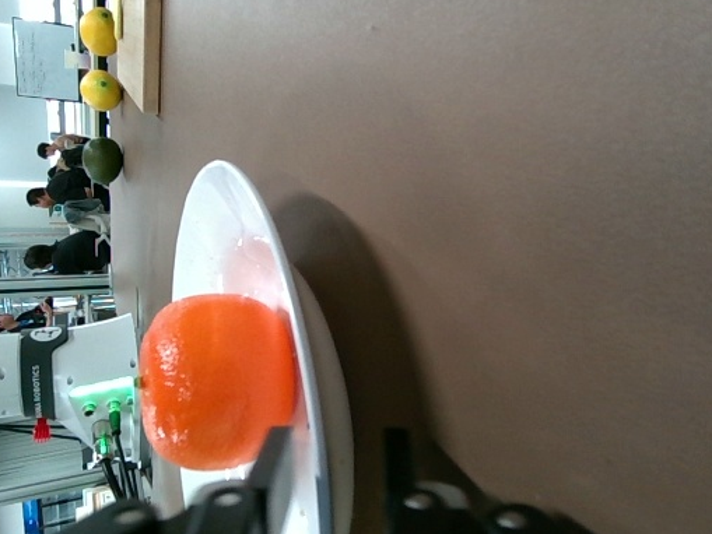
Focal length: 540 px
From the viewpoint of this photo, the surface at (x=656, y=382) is nine centimetres away.
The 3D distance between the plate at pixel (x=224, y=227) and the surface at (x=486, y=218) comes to fifteen centimetres.
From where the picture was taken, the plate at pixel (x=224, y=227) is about twenty-five centimetres away.
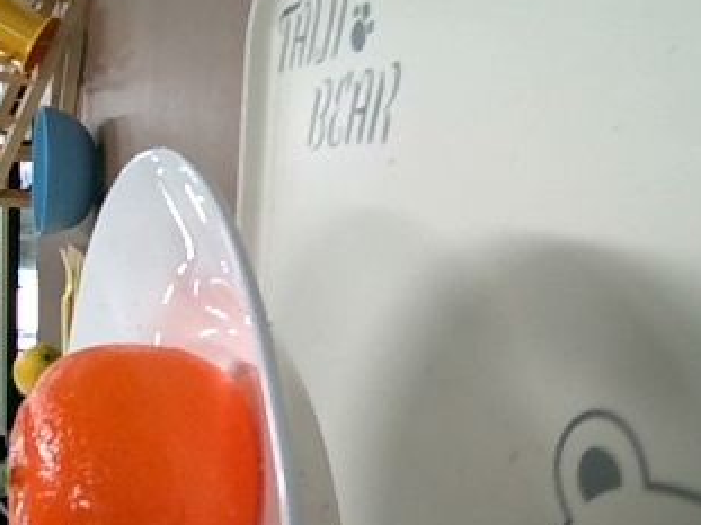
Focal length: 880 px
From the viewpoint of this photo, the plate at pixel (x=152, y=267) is twenty-six centimetres away.
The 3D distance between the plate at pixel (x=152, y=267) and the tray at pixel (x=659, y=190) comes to fourteen centimetres.
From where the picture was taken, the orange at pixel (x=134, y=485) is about nineteen centimetres away.
